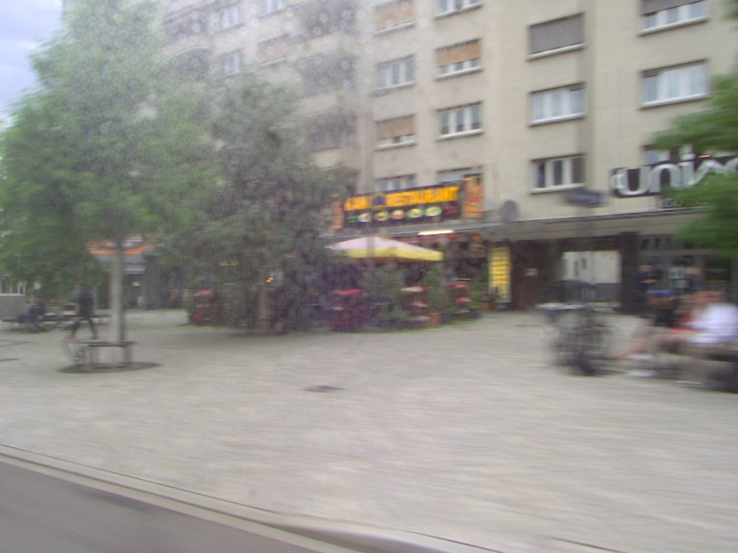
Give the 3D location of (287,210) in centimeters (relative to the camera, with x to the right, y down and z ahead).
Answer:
(-235, -181, 1660)

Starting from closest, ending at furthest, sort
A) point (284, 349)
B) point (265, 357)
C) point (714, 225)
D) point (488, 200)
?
point (714, 225), point (265, 357), point (284, 349), point (488, 200)

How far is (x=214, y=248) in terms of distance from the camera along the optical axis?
48.2ft

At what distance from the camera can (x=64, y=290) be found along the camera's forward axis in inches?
891

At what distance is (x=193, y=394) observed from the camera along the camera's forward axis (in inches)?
329

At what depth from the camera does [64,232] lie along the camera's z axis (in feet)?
35.4

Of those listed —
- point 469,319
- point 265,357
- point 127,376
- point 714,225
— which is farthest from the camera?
point 469,319

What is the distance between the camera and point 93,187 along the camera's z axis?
10.2 m

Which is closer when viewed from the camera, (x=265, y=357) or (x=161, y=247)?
(x=265, y=357)

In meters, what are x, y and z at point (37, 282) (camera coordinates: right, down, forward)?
(-13.11, 0.23, 22.27)

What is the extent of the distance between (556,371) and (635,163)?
1613 cm

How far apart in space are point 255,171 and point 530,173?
547 inches

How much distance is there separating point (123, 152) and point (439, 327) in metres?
11.2

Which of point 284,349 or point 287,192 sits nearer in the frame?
point 284,349

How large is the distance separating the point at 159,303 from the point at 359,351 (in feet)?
85.3

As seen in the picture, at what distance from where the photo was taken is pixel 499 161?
26.0 m

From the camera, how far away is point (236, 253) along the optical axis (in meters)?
16.7

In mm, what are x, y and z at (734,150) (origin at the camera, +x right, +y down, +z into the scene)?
(5688, -1895, 9410)

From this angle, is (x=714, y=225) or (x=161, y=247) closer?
(x=714, y=225)

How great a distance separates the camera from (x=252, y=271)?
758 inches

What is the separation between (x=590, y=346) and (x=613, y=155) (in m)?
16.1

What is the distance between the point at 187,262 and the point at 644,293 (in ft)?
49.5

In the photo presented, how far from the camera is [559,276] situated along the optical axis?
34.4 meters
